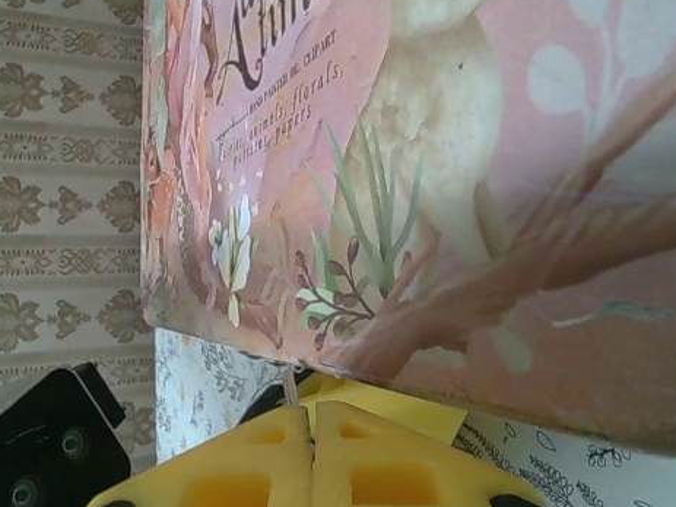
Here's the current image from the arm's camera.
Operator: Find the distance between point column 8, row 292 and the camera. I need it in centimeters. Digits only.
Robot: 66.0
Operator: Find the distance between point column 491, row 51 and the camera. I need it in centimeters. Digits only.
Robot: 6.9
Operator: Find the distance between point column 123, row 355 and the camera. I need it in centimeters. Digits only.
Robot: 72.0
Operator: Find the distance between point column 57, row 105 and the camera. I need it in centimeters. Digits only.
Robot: 68.7
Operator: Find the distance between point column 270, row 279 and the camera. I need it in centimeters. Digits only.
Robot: 12.9
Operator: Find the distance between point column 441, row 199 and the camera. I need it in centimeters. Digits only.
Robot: 7.8
